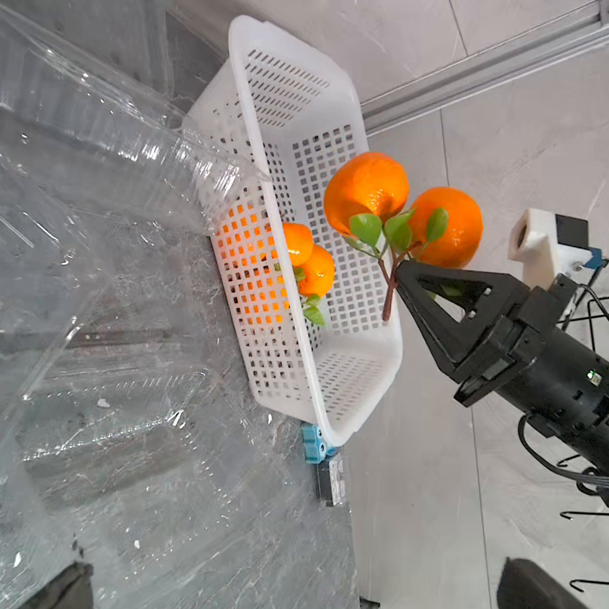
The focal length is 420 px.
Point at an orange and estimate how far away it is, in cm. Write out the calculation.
Location: (370, 184)
Edge pixels: (324, 207), (405, 174)
Size in pixels = sqrt((405 - 324)^2 + (207 - 174)^2) = 87 px
Actual size: about 6.4 cm
Distance from the camera = focal length * actual size / size in pixels = 420 * 6.4 / 87 = 30.9 cm
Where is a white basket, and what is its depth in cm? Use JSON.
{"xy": [279, 104], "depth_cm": 45.7}
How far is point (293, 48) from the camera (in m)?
0.38
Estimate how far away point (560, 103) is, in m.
0.52
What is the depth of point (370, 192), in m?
0.30
